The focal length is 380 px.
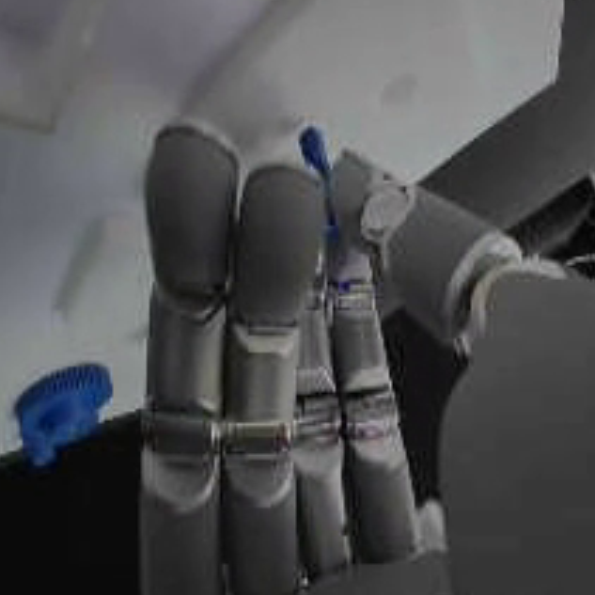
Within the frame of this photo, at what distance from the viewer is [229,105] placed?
11.1 cm

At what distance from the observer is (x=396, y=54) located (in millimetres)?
120

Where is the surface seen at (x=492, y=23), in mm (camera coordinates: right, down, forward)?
(70, -90, 123)

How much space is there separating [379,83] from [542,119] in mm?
182

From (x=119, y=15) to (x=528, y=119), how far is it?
0.249 m

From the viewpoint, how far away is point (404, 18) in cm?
10.7

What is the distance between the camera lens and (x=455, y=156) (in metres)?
0.226

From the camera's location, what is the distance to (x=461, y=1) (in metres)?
0.108

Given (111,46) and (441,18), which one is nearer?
(111,46)

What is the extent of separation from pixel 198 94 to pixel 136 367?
0.189 meters

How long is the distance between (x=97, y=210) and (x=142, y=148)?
25mm

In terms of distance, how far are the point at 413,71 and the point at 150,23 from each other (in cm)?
9.5

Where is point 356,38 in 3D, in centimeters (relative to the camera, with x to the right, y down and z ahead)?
(1.5, -6.4, 10.8)

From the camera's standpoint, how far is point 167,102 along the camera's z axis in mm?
103

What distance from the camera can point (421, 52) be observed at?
12.4cm

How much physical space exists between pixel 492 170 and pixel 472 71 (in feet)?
0.506

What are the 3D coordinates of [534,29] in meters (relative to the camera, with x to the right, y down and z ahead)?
(0.098, -0.101, 0.133)

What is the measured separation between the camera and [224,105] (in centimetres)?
11.0

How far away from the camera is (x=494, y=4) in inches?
4.48
